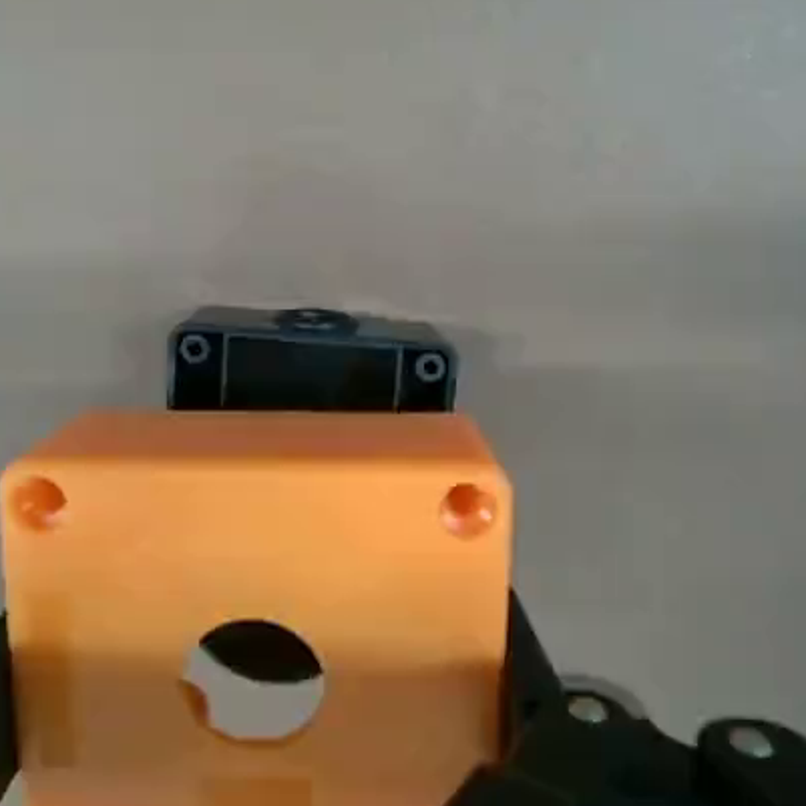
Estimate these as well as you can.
Input: The small orange plastic button box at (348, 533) is on the left or the right of the end effector?
Output: right
Input: Should the gripper go up or down in the onboard camera view so it's aimed squarely at the small orange plastic button box?
Output: up
